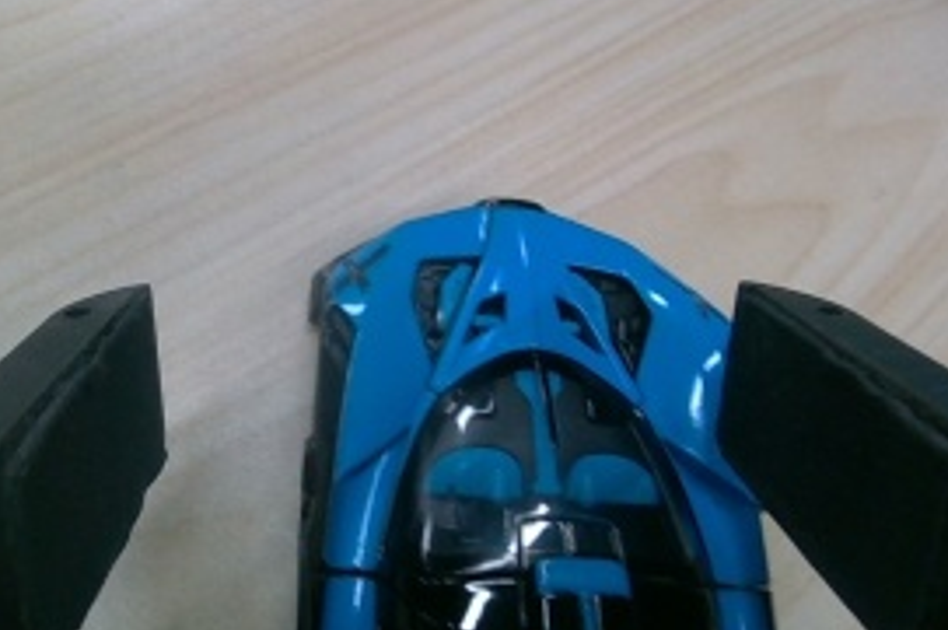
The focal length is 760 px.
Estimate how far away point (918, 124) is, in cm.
17.3
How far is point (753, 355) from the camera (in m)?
0.084
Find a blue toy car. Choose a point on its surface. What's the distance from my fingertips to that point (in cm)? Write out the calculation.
Where the fingertips would meet: at (432, 330), depth ~ 11.4 cm
Blue toy car: at (533, 540), depth ~ 8.5 cm
Forward = object depth - fingertip depth = 8.5 - 11.4 = -2.9 cm
Right of the fingertips ~ 0.9 cm
Down from the fingertips ~ 2.2 cm
Distance = sqrt(forward**2 + right**2 + down**2) = sqrt((-2.9)**2 + 0.9**2 + 2.2**2) = 3.7 cm
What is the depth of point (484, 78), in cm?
16.2
